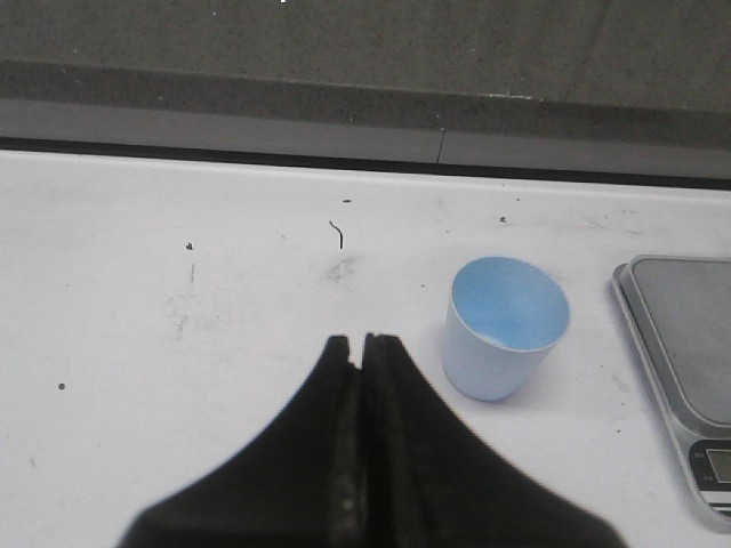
- Of the two sideways gaps around the cup, is the gap to the left border the smaller one? Return JSON.
- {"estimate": "no"}
- If this photo were printed on thin paper, held up to a light and viewed from the back, on which side would the scale seen at <674, 297> be: left or right? Return JSON.
- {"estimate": "left"}
